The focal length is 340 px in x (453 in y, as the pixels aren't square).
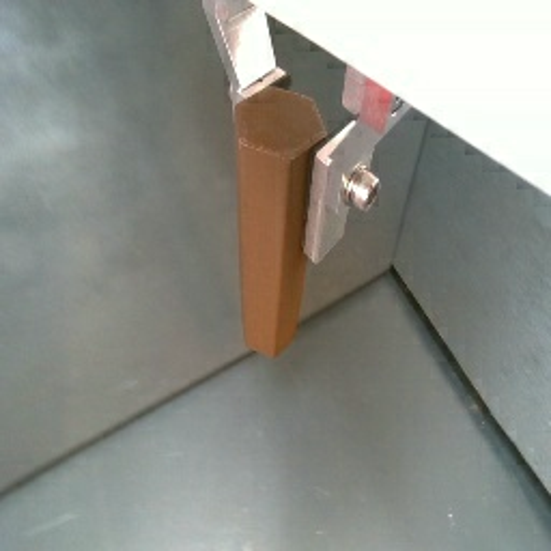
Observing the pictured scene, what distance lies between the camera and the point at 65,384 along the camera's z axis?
0.713ft

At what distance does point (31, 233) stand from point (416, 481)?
0.878ft

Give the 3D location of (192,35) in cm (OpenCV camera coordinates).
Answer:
(-4.9, -11.7, 21.6)

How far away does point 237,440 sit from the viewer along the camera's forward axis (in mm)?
232

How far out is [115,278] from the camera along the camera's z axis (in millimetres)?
219

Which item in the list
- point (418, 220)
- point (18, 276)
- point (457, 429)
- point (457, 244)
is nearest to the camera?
point (18, 276)

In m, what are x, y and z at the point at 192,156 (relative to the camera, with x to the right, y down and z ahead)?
(-0.051, -0.061, 0.225)

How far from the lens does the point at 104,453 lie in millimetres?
230

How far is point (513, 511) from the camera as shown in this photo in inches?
8.16

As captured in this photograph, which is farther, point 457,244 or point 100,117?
point 457,244

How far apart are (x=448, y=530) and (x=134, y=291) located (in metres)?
0.227

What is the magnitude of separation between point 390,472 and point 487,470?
0.207 feet

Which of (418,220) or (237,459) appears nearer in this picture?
(237,459)

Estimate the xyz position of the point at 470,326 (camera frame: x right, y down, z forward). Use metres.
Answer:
(0.143, 0.026, 0.238)

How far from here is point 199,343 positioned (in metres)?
0.241

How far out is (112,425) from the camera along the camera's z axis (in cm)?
23.0

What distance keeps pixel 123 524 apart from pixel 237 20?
8.70 inches

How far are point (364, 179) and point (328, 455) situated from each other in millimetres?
159

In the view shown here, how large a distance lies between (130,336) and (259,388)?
0.310 feet

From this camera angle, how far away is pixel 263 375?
25.3 centimetres

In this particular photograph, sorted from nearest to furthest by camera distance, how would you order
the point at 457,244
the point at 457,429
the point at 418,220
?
1. the point at 457,429
2. the point at 457,244
3. the point at 418,220

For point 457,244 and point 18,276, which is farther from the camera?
point 457,244

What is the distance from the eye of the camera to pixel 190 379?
0.796 ft
